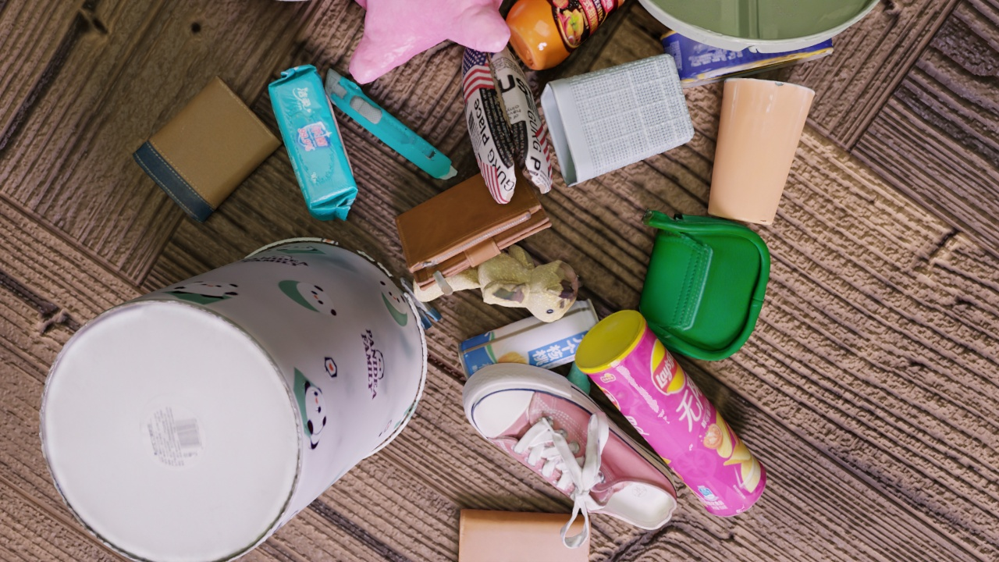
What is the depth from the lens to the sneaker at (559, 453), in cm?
65.4
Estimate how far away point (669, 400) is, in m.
0.616
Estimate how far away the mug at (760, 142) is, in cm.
65.5
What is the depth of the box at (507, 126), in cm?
63.4
